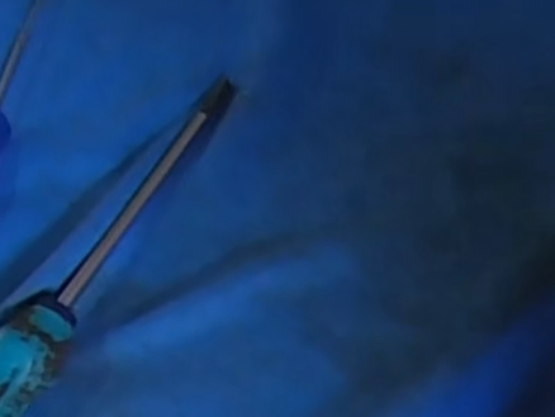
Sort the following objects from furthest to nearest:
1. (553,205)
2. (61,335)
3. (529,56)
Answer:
1. (529,56)
2. (553,205)
3. (61,335)

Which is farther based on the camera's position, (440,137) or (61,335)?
(440,137)

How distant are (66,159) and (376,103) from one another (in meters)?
0.143

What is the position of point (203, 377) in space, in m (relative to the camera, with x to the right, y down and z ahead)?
(-0.027, 0.062, 0.334)

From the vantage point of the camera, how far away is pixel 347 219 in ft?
1.221

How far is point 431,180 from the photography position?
0.382m

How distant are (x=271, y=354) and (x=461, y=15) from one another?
0.665 ft

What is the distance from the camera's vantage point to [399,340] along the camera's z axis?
0.333 m

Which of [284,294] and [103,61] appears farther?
[103,61]

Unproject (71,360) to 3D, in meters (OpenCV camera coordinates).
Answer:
(-0.076, 0.057, 0.341)

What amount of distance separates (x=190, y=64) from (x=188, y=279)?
12.7 centimetres

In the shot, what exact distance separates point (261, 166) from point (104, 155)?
76 millimetres

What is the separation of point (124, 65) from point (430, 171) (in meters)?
0.163

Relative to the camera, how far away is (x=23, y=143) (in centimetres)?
42.8

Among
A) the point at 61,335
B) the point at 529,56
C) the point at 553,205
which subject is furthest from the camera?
the point at 529,56

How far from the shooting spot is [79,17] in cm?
48.3

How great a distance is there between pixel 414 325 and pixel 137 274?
0.366ft

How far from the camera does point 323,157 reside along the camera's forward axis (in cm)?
39.6

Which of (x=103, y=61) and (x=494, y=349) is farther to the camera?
(x=103, y=61)

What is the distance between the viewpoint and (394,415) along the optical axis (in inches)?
12.59

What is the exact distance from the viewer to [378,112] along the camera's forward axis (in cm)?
41.2

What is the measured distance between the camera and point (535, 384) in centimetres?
37.0

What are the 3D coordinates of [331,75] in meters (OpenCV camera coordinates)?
(0.025, -0.062, 0.428)
